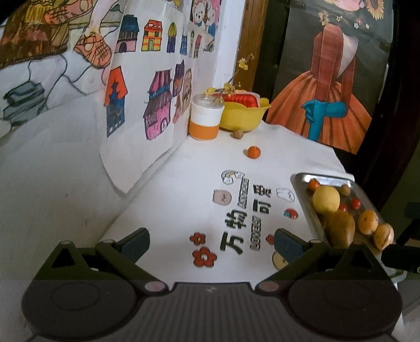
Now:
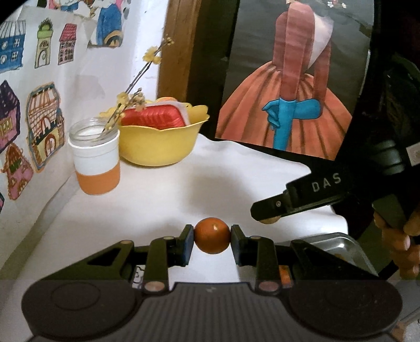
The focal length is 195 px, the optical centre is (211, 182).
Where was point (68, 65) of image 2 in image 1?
[196, 60]
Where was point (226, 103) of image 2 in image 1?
[275, 98]
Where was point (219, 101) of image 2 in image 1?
[270, 97]
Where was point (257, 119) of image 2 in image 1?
[297, 113]
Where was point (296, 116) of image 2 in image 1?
[327, 114]
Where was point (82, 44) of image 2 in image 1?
[202, 48]
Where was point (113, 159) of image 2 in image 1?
[218, 119]
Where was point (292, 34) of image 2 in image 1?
[325, 50]
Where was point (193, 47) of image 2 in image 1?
[258, 58]
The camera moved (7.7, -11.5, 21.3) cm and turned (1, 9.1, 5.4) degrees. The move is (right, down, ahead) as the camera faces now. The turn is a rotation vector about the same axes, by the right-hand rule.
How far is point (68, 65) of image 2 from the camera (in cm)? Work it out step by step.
Same point in image 1: (196, 60)
Lens distortion: too large to triangulate
Depth by eye: about 18.2 cm
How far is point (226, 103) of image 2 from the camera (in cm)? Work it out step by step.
Same point in image 1: (275, 98)
Lens distortion: too large to triangulate
Depth by eye: about 67.6 cm
